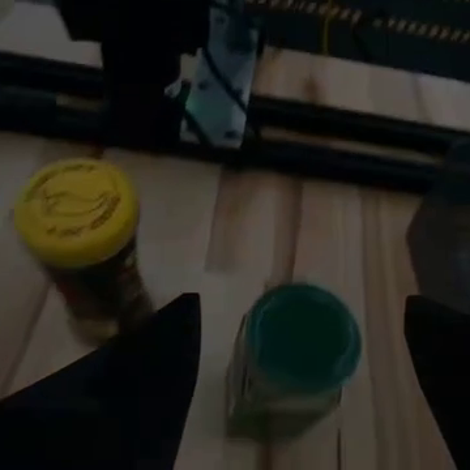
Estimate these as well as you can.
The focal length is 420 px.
**Question:** Which of the yellow-lidded jar at pixel [84, 226] or the green-lidded jar at pixel [298, 342] survives longer if the picture is cropped upward from its bottom?
**Answer:** the yellow-lidded jar

**Question:** In the camera's view, which way would the green-lidded jar at pixel [298, 342] need to slide to line up with the yellow-lidded jar at pixel [84, 226]: right or left?
**Answer:** left

**Question:** Slicing the image top to bottom at a point between the green-lidded jar at pixel [298, 342] and the yellow-lidded jar at pixel [84, 226], would the yellow-lidded jar at pixel [84, 226] be in the right or left half?
**Answer:** left

